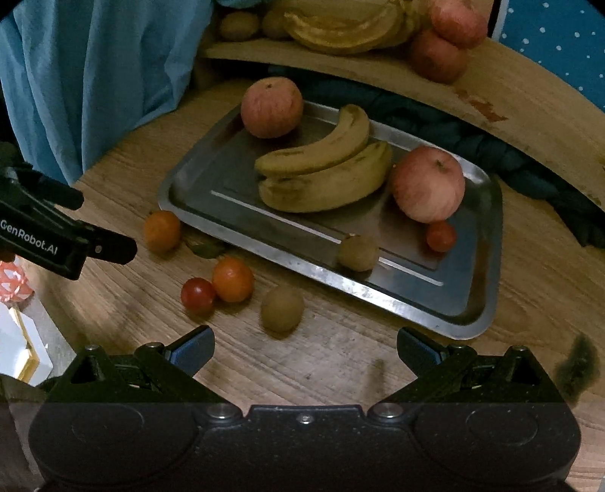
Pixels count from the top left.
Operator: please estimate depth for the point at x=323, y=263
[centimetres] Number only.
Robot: 21.2
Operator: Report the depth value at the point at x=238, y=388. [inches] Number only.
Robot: 6.6
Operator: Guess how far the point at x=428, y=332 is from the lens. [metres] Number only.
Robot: 0.184
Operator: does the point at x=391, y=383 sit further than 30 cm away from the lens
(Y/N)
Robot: N.
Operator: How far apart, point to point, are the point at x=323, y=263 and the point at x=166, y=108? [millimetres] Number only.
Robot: 320
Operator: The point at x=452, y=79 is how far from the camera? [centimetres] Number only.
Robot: 23.3
